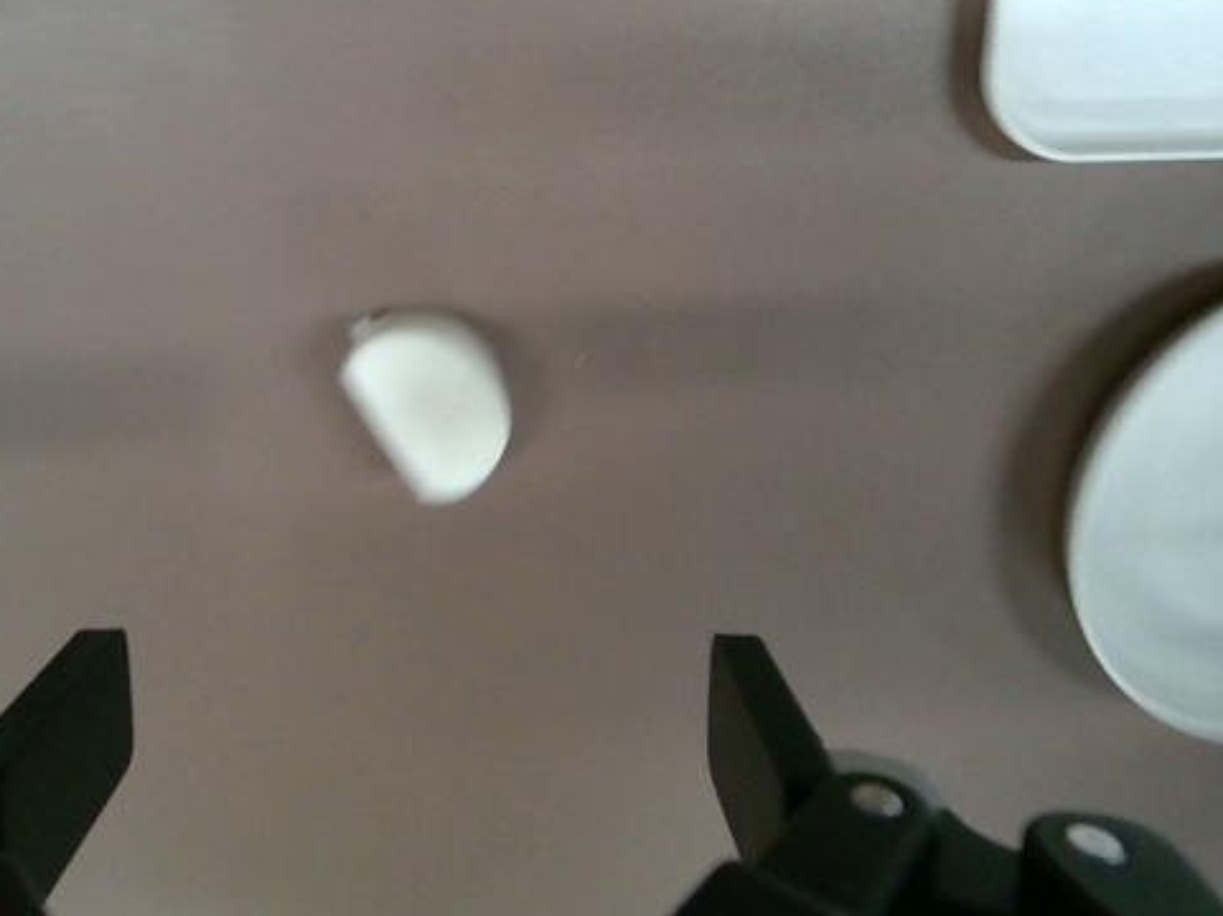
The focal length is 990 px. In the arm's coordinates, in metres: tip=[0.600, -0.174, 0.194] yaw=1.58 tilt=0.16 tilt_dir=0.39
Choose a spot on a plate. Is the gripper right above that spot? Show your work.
Plate: pixel (1175, 530)
Spot straight below the gripper: (418, 391)
Gap right in the image ≈ 0.301 m
Gap up in the image ≈ -0.083 m
Image right, in the arm's axes = (cos(yaw), sin(yaw)) = (cos(1.58), sin(1.58)) = (-0.009, 1.000)
Image up, in the arm's axes = (-sin(yaw), cos(yaw)) = (-1.000, -0.009)
Move = gap right × image right + gap up × image up = 0.301 × (-0.009, 1.000) + (-0.083) × (-1.000, -0.009) = (0.080, 0.302) m
Target = tip + move = (0.600, -0.174) + (0.080, 0.302) = (0.680, 0.128) m
Length of the move = √(0.080² + 0.302²) = 0.312 m
Lined up (within 0.02 m)? 0.312 ≥ 0.02, so no
